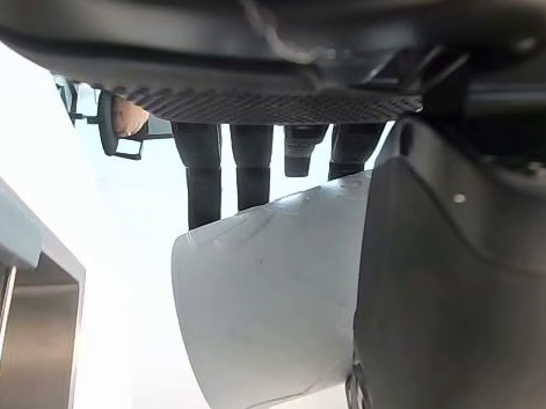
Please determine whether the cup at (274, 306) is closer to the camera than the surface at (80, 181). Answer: Yes.
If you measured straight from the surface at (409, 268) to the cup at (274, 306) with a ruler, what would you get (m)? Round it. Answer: 0.05
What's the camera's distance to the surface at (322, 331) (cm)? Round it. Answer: 9
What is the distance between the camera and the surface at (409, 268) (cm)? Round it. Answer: 6
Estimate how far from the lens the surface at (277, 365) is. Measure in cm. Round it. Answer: 9
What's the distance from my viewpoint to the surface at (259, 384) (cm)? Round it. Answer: 10
